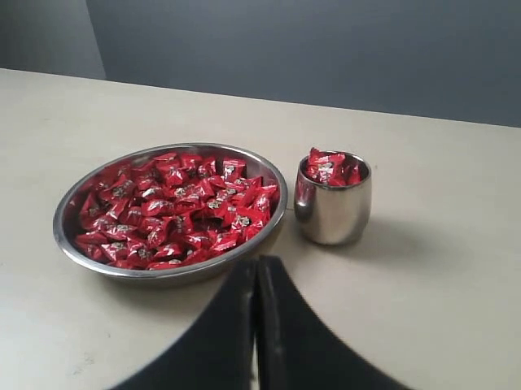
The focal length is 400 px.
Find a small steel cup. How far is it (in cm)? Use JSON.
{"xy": [332, 214], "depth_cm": 36.3}
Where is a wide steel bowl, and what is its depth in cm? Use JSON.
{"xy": [69, 249], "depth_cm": 34.8}
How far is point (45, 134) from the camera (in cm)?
63.9
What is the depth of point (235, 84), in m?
1.068
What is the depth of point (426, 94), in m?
0.878
